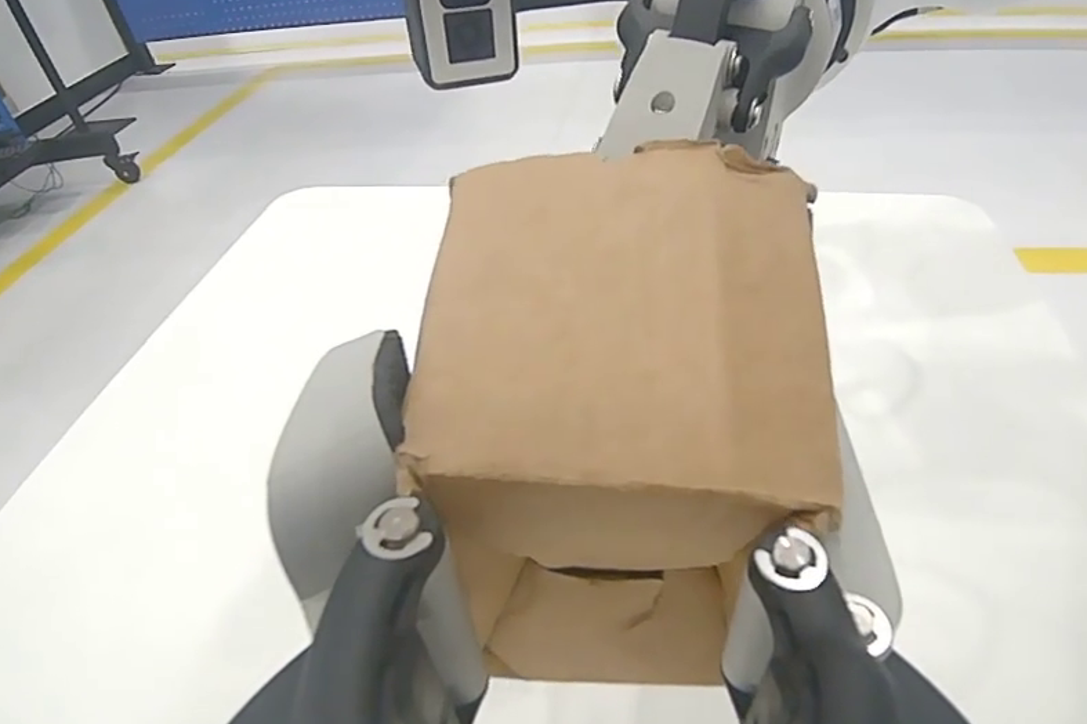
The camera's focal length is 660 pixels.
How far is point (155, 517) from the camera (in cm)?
32.9
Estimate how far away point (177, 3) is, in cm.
278.6
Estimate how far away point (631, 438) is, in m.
0.099
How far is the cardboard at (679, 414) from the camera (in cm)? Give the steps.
Real size ≈ 6.6 cm
Edges: (404, 441), (833, 399)
Apparent size = sqrt((833 - 404)^2 + (441 - 399)^2) = 431 px
Distance = focal length * real size / apparent size = 660 * 6.6 / 431 = 10.1 cm
